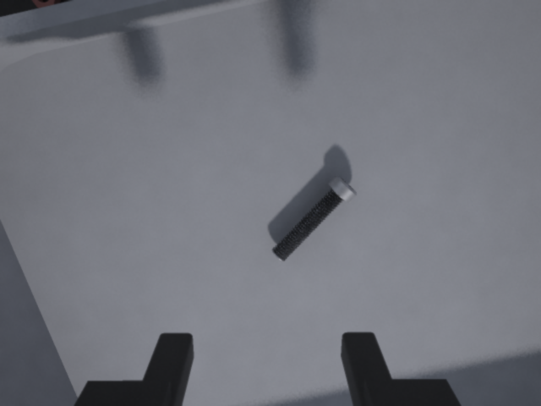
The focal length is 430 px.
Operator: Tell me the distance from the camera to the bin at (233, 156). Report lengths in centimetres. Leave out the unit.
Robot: 18.4
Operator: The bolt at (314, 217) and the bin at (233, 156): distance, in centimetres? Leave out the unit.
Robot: 4.4
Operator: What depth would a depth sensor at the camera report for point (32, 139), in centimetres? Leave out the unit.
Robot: 17.9
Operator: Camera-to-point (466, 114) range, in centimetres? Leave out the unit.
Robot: 18.3
